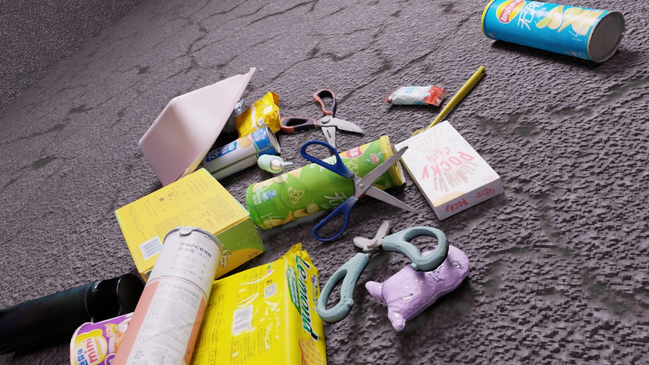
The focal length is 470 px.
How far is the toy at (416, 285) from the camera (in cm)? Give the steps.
Edges: (387, 316), (468, 259)
True size across the view ≈ 10.4 cm
Size in the image = √((468 - 387)² + (316 - 259)²) = 99 px
Depth = focal length · true size / size in the image = 470 · 10.4 / 99 = 49.4 cm
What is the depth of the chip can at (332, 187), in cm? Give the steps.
Edges: (245, 201), (398, 149)
True size across the view ≈ 22.7 cm
Size in the image = √((398 - 245)² + (201 - 149)²) = 162 px
Depth = focal length · true size / size in the image = 470 · 22.7 / 162 = 65.9 cm
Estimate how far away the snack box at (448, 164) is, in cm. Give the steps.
Edges: (425, 130), (474, 205)
True size across the view ≈ 11.8 cm
Size in the image = √((474 - 425)² + (205 - 130)²) = 90 px
Depth = focal length · true size / size in the image = 470 · 11.8 / 90 = 61.6 cm
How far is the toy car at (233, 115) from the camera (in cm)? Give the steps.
Edges: (244, 99), (226, 133)
True size across the view ≈ 8.0 cm
Size in the image = √((244 - 226)² + (133 - 99)²) = 38 px
Depth = focal length · true size / size in the image = 470 · 8.0 / 38 = 98.9 cm
